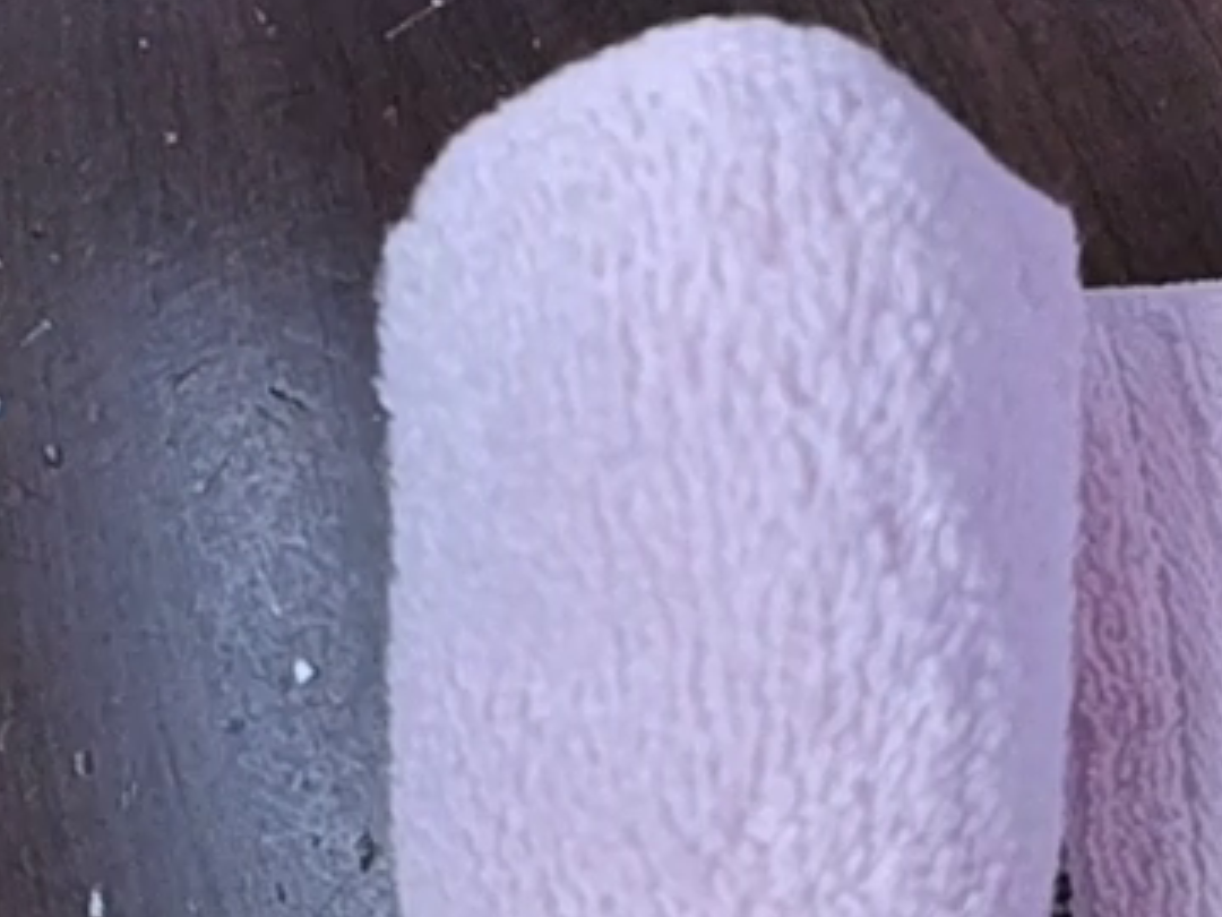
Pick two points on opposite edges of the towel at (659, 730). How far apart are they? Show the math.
True span: about 4.1 cm
Edges: (392, 730), (1064, 730)
Span in the image = 1064 - 392 = 672 px
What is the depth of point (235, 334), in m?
0.137
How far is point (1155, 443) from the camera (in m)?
0.106
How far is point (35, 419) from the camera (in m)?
0.145
